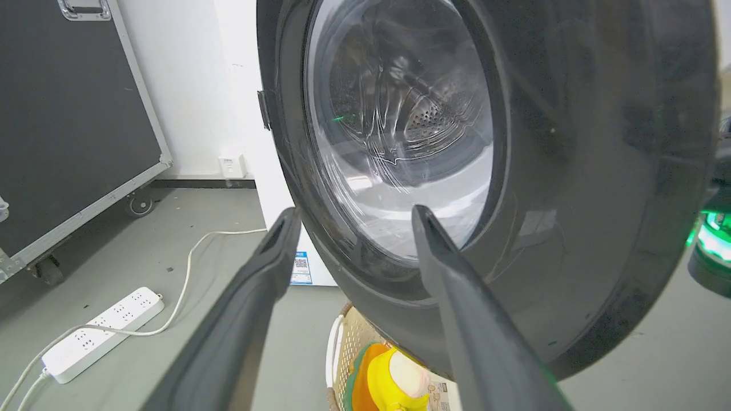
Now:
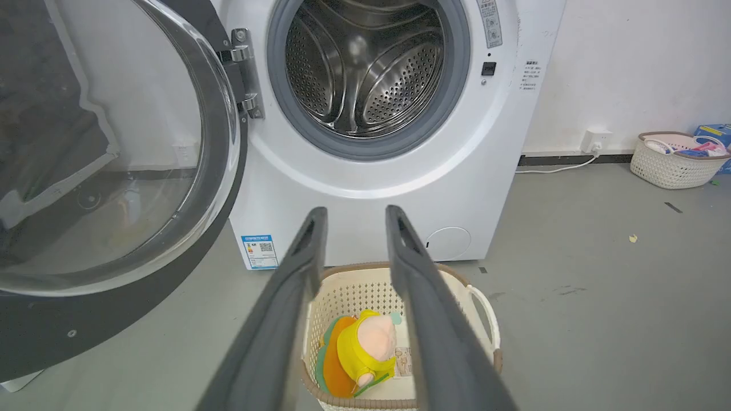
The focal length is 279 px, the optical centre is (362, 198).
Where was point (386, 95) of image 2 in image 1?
[426, 114]
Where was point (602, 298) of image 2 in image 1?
[663, 344]
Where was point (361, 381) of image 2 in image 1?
out of view
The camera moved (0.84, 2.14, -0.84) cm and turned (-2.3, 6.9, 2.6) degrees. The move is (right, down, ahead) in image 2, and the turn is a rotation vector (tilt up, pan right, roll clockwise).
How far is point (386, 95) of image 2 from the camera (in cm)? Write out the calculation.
In image 1: (426, 114)
Lens distortion: small
With the camera's turn undone = (426, 114) rotated by (2.3, -6.9, -2.6) degrees = (388, 101)
Parallax in y = 101 - 95 = 6 px, too small to triangulate
Depth ≈ 83.8 cm
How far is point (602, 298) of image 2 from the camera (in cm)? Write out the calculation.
In image 1: (663, 344)
Lens distortion: too large to triangulate
Depth ≈ 63.8 cm
